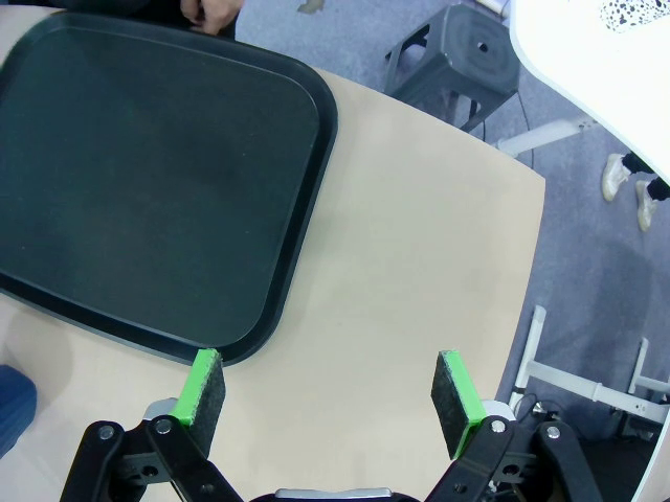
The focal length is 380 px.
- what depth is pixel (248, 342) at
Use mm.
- Approximately 296 mm.
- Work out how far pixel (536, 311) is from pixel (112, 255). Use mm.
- About 1481 mm, straight-line.
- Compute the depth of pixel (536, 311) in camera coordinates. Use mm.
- About 1360 mm from the camera.
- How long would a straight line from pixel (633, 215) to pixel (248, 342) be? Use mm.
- 2100 mm
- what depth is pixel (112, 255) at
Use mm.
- It's roughly 274 mm from the lens.
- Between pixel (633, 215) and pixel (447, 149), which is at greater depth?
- That would be pixel (633, 215).
